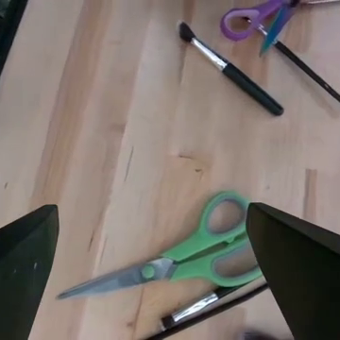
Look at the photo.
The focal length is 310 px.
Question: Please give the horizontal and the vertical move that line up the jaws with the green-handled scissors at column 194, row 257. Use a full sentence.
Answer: The alignment correction needed for the green-handled scissors at column 194, row 257 in the end effector's frame is 4.2 centimetres right and 10.6 centimetres down.

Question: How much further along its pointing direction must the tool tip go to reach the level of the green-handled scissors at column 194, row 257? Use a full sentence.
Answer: Counting only the direction the gripper points, the green-handled scissors at column 194, row 257 are ahead of the jaw tips by 12.0 centimetres.

